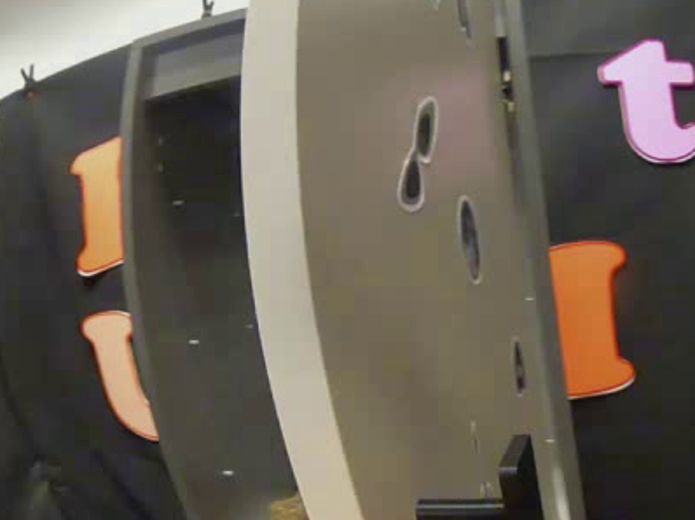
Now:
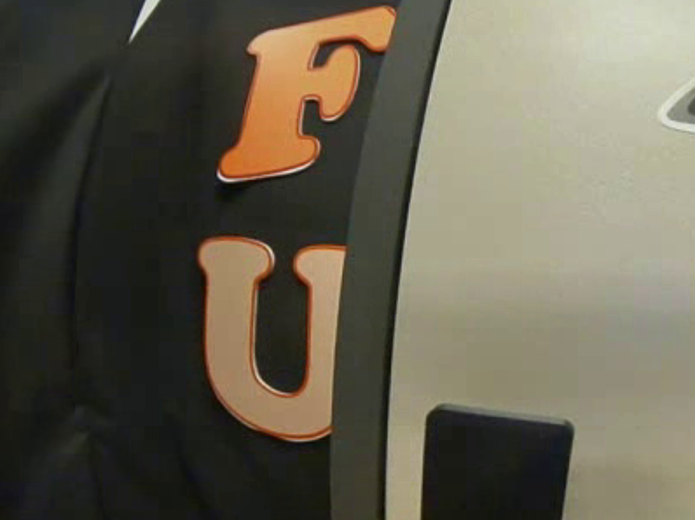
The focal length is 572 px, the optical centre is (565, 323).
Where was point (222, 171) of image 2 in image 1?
[81, 268]
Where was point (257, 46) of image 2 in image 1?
[78, 167]
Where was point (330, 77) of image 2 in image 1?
hidden
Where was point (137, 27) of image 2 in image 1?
out of view
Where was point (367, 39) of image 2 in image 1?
hidden
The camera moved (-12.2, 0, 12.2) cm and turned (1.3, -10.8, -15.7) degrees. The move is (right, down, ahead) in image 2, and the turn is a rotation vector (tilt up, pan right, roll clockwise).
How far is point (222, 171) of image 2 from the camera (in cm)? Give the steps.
Match in image 1: (81, 268)
Lens distortion: too large to triangulate
Depth ≈ 80.0 cm
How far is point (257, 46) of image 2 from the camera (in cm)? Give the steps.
Match in image 1: (78, 167)
Lens distortion: too large to triangulate
Depth ≈ 76.8 cm
